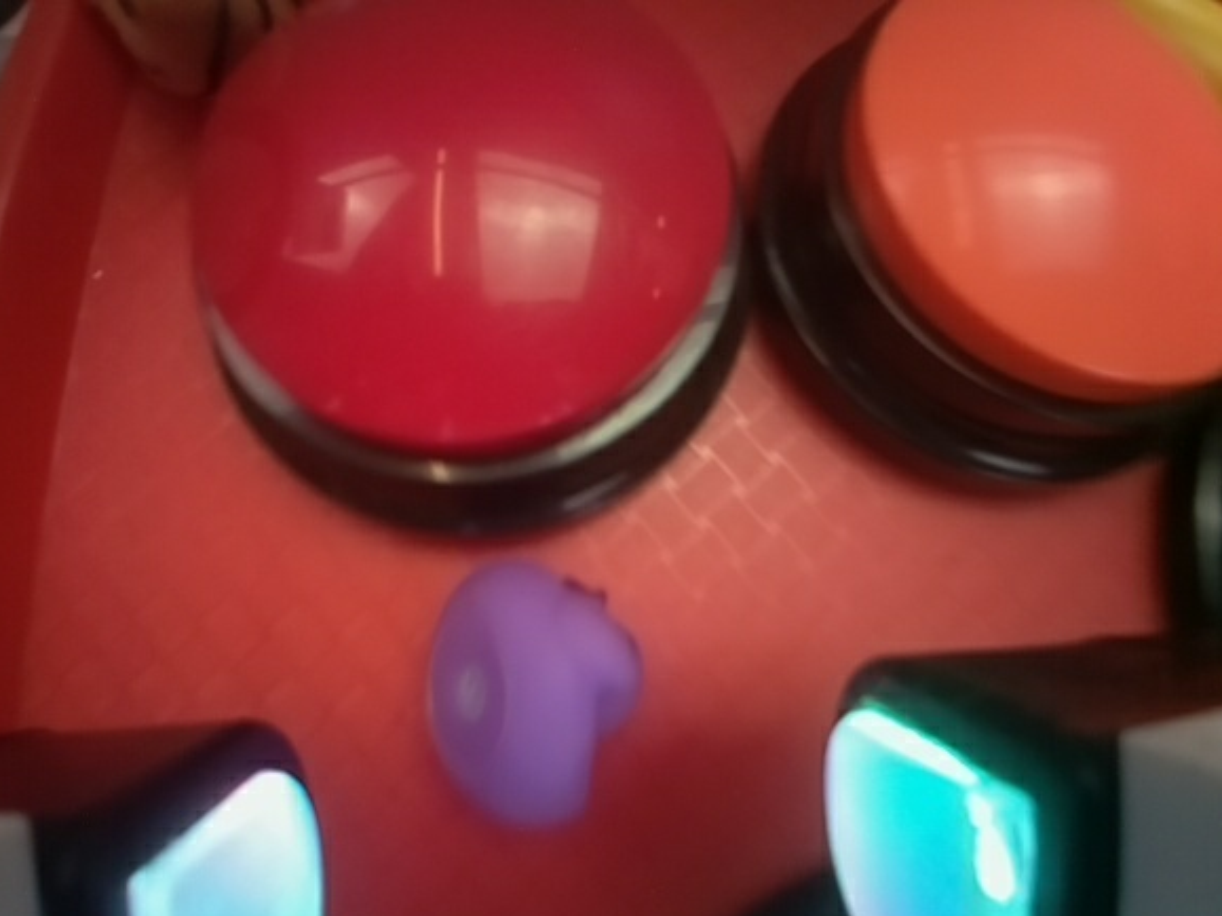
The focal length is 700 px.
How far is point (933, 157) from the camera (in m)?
0.09
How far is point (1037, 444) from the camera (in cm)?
10.1
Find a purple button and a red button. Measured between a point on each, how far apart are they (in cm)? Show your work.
Purple button: at (537, 674), depth ≈ 8.4 cm
Red button: at (461, 212), depth ≈ 7.9 cm
Gap across the image ≈ 5.4 cm
Depth gap = 8.4 - 7.9 = 0.5 cm
Straight-line distance = sqrt(gap across the image^2 + depth gap^2) = sqrt(5.4^2 + 0.5^2) = 5.4 cm
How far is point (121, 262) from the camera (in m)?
0.12
